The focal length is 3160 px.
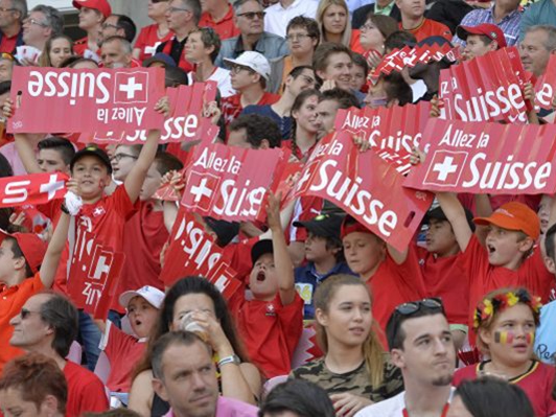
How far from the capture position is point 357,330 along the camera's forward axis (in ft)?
48.6

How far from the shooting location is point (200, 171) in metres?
19.0

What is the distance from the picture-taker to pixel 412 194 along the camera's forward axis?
17141 mm

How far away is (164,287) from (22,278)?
1202mm

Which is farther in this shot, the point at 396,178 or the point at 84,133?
the point at 84,133

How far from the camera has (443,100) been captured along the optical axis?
18734 millimetres

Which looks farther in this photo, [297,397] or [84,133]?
[84,133]

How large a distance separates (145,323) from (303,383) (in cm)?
568

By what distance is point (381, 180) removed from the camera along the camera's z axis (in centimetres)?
1728

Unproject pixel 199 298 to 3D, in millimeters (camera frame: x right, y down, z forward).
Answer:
(-393, 448, 15773)

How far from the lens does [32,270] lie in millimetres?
18781

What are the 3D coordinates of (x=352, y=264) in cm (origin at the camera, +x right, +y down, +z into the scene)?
(41, 31, 1736)

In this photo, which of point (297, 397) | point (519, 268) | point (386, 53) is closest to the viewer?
point (297, 397)

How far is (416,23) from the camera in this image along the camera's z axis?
86.9 ft

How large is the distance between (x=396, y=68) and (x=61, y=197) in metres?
4.64

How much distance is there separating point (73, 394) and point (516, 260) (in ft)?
8.66

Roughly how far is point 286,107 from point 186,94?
3.27 m

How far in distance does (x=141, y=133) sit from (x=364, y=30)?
6.08m

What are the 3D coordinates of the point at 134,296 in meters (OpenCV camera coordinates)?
(-0.82, 0.50, 17.98)

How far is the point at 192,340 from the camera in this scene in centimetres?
1368

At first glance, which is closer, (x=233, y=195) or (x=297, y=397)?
(x=297, y=397)

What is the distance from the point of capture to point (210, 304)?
15.8 meters

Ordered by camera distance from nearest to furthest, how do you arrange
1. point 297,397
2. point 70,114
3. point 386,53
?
point 297,397
point 70,114
point 386,53
